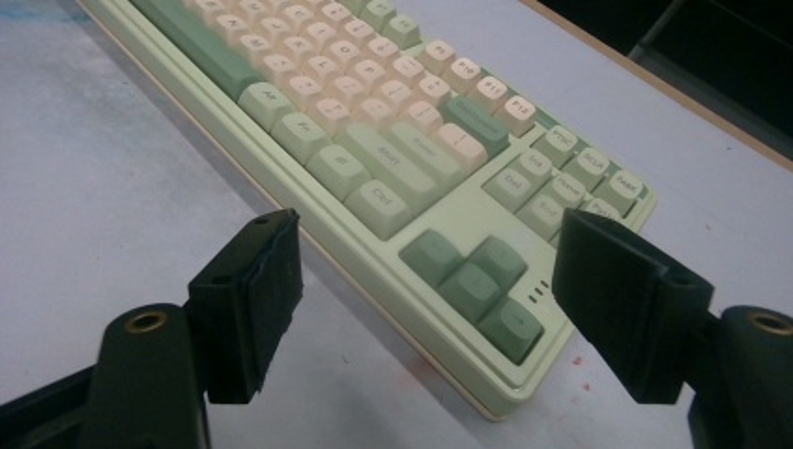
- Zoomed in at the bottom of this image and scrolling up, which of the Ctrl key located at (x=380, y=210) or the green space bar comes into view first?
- The Ctrl key
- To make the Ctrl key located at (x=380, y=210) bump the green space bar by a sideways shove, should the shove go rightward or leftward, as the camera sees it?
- Leftward
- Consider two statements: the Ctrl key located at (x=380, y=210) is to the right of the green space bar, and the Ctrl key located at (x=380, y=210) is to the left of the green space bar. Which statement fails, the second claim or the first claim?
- The second claim
